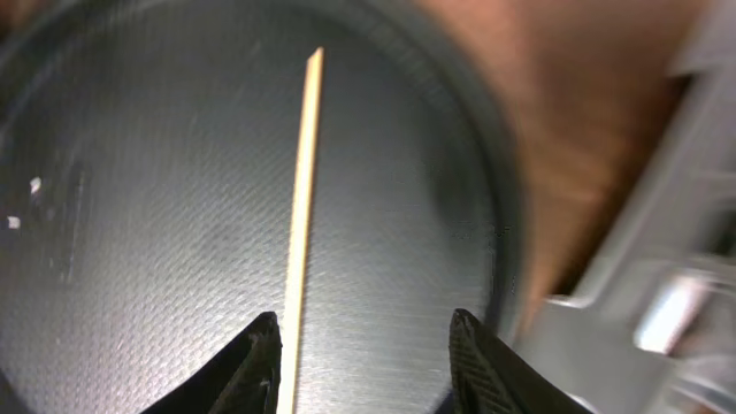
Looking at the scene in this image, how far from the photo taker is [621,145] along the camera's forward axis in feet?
0.726

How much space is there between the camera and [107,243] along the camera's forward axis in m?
0.235

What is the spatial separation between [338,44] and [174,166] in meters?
0.128

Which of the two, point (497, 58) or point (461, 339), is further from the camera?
point (497, 58)

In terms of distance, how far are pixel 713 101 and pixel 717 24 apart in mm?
56

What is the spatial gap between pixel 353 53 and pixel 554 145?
0.134 metres

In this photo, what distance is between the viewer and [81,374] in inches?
9.23

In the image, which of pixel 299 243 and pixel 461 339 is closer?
pixel 461 339

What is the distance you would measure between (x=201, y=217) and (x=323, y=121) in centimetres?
9.7

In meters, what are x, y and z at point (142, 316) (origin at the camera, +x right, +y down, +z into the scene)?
(-0.140, 0.070, 0.233)

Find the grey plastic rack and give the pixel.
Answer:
(702,207)

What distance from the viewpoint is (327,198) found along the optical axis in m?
0.227

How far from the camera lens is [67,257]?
0.773 feet

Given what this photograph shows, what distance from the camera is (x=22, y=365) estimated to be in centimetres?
23.6

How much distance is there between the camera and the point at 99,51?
0.236 meters

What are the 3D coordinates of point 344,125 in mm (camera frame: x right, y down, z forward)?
(-12, -48, 228)

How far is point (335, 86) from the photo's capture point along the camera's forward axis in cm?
22.9
